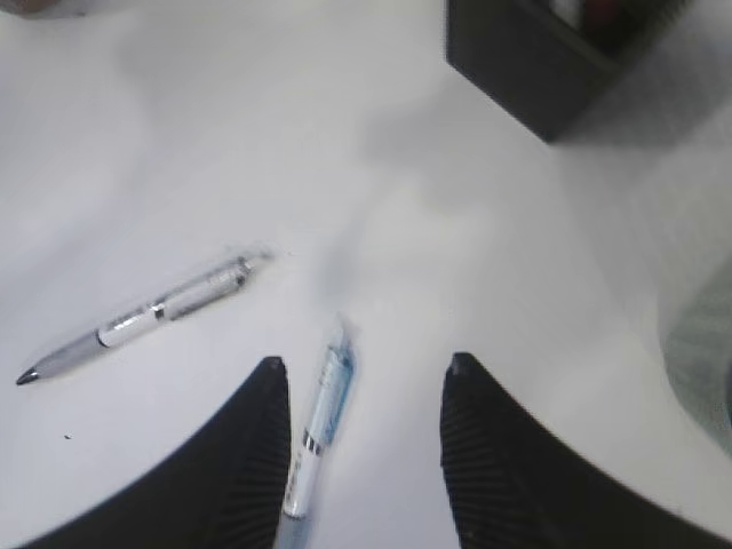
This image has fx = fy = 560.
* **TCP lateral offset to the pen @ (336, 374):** Left 10 mm
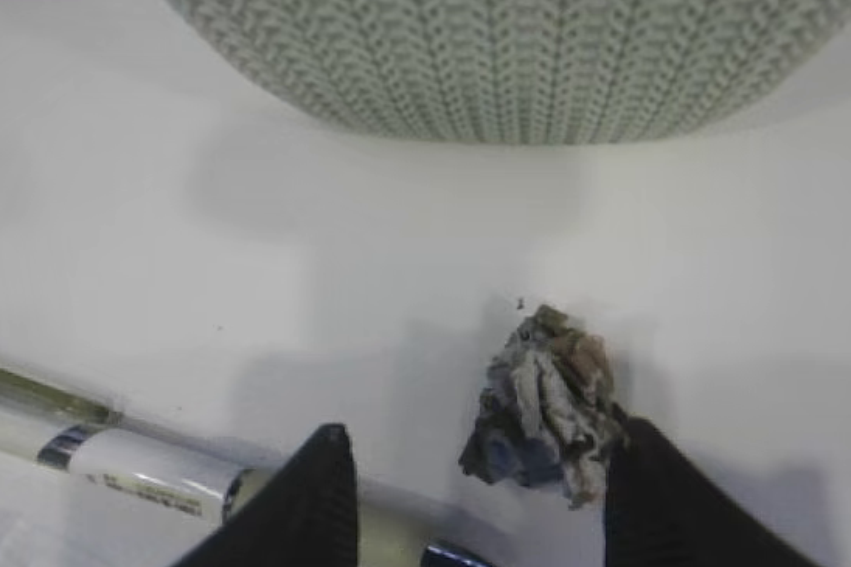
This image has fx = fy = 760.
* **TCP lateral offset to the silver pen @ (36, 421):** Left 89 mm
